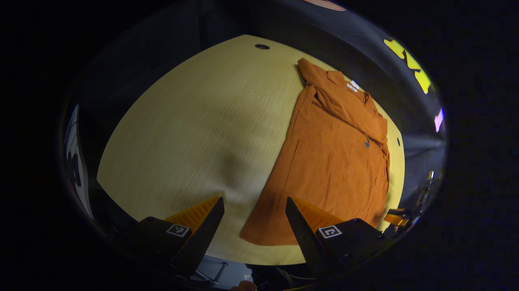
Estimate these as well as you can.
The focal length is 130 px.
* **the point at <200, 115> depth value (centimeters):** 21.8
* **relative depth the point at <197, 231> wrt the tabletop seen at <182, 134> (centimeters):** -13.2
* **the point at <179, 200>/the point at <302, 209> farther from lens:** point at <179, 200>
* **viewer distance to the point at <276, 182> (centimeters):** 21.0
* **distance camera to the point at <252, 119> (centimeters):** 23.8
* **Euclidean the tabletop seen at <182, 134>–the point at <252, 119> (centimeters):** 13.3
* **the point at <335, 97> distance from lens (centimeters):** 31.1
